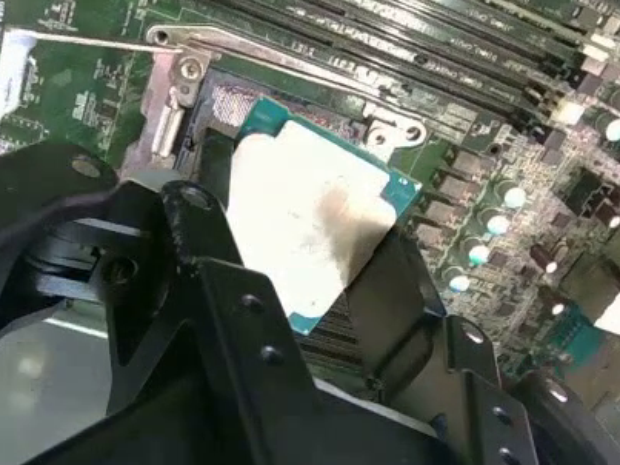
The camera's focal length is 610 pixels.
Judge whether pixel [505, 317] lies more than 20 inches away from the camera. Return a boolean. false
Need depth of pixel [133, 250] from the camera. 4.1 inches
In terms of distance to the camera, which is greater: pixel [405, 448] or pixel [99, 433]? pixel [405, 448]
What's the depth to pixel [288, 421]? 2.7 inches
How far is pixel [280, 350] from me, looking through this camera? 3.2 inches
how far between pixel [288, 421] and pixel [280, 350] 0.5 inches
